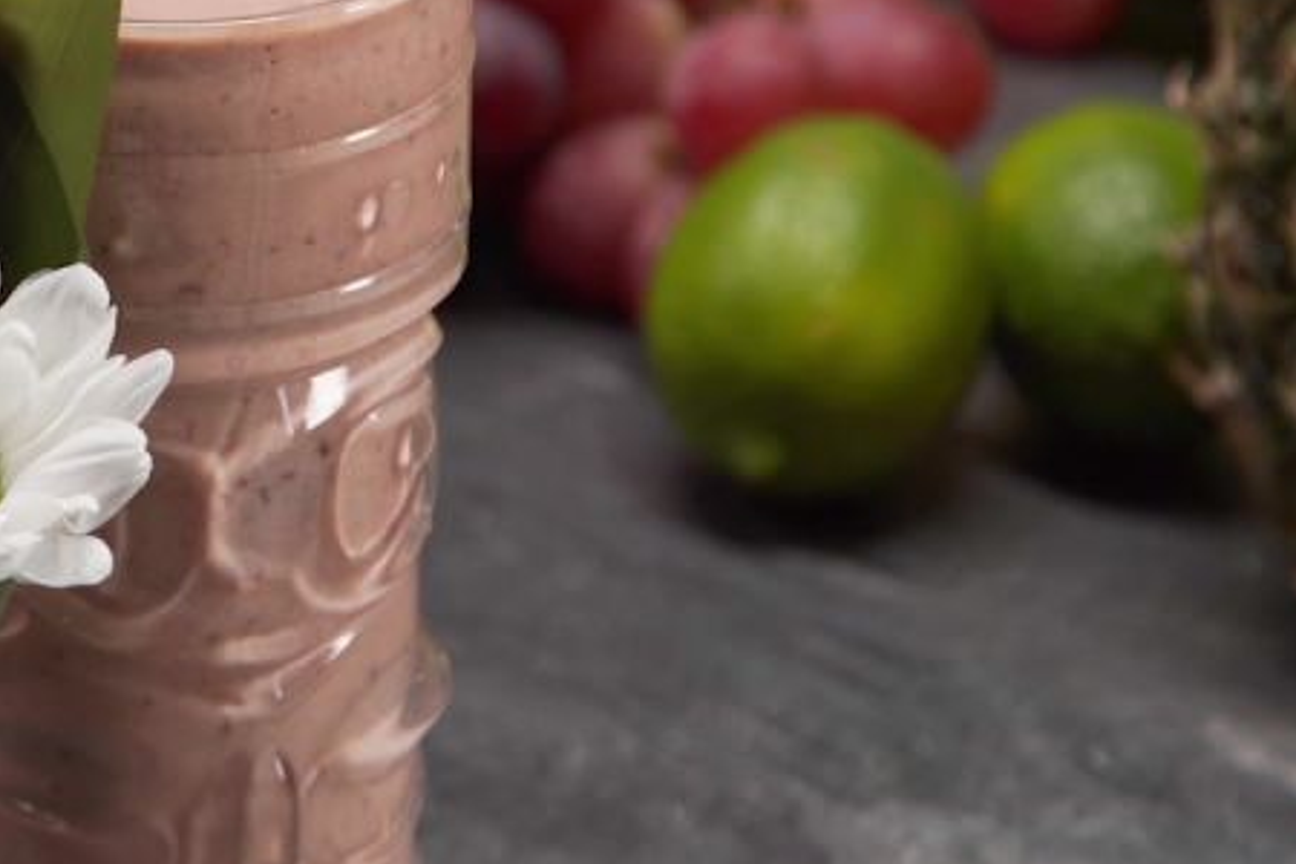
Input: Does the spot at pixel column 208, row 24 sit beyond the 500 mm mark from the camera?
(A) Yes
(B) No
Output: A
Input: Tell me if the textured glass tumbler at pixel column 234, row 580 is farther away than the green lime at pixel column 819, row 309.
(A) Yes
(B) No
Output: B
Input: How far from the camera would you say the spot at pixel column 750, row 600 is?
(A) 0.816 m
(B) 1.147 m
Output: A
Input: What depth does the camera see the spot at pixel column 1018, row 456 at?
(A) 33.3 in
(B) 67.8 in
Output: A
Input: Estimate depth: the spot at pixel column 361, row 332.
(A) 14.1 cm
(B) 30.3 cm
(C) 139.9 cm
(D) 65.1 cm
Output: D
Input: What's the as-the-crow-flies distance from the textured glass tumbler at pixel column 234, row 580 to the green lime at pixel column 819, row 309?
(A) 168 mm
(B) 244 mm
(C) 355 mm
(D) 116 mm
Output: A
